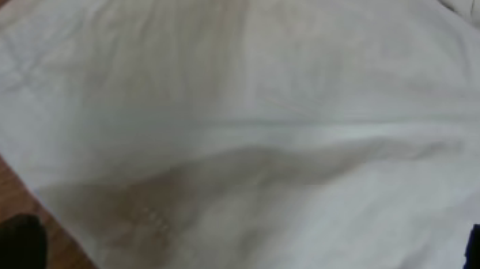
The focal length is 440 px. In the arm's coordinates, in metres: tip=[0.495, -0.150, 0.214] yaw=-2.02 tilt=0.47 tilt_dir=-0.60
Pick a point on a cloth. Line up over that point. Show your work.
Cloth: pixel (267, 128)
Where the gripper would land: (232, 134)
Error right in the picture: about 0.024 m
Error up in the picture: about 0.004 m
Picture right, in the arm's axes = (cos(yaw), sin(yaw)) = (cos(-2.02), sin(-2.02)) = (-0.434, -0.901)
Picture up, in the arm's axes = (-sin(yaw), cos(yaw)) = (0.901, -0.434)
Move = error right * picture right + error up * picture up = 0.024 * (-0.434, -0.901) + 0.004 * (0.901, -0.434) = (-0.007, -0.023) m
Target = tip + move = (0.495, -0.150) + (-0.007, -0.023) = (0.488, -0.173) m
Distance to move = sqrt((-0.007)^2 + (-0.023)^2) = 0.024 m
Lined up already (within 0.02 m)? 0.024 >= 0.02, so no
